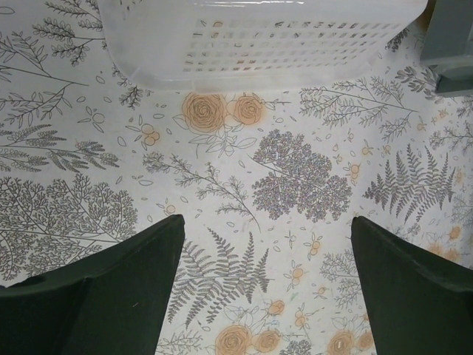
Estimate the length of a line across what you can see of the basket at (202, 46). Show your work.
Actual size: about 23.3 cm
Opposite edges: (107, 46), (383, 46)
Size in pixels = 383 - 107 = 276 px
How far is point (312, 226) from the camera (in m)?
0.349
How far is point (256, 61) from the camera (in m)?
0.260
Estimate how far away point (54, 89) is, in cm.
23.4
